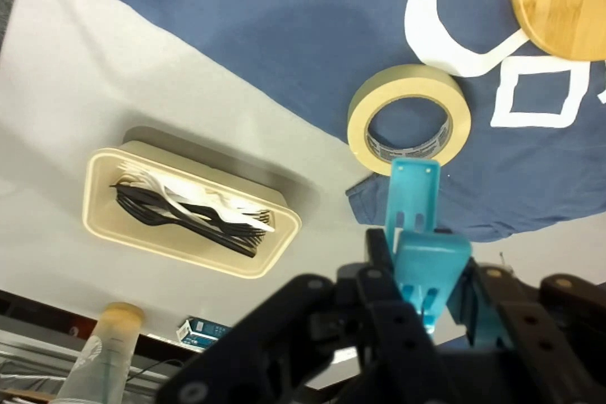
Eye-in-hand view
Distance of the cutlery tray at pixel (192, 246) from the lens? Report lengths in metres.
Around 0.525 m.

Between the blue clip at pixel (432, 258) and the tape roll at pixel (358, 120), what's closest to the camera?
The blue clip.

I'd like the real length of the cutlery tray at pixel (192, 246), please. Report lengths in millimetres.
Around 227 mm.

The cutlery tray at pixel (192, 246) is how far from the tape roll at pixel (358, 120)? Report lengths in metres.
Around 0.281 m.

